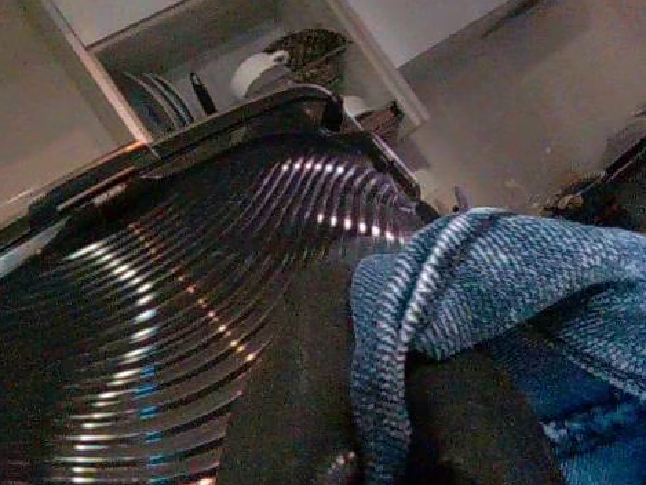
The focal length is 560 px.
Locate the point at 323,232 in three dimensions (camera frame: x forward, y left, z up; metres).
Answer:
(0.512, 0.000, 0.010)

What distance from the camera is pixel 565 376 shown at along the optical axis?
3.18 inches

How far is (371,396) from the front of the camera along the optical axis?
0.063 m

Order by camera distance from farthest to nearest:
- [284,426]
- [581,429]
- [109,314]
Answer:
[109,314], [581,429], [284,426]

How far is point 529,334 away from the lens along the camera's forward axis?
7.9 cm

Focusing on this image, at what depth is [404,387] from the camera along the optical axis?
6.5 cm

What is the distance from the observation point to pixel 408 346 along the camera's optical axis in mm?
67

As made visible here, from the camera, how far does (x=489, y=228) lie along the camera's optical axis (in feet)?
0.240

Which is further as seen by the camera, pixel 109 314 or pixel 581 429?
pixel 109 314

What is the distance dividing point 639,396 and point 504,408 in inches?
1.03

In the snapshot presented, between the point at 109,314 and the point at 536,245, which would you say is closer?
the point at 536,245

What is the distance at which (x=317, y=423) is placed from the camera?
6.1 cm

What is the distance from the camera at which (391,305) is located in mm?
69

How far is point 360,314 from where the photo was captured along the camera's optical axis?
70mm

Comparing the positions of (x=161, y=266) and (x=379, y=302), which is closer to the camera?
(x=379, y=302)

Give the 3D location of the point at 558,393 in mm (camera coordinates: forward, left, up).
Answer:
(82, -34, -22)

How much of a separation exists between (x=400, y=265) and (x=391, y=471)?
0.024m

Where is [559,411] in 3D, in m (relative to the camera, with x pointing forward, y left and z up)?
(0.084, -0.035, -0.025)

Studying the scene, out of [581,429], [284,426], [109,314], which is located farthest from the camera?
[109,314]
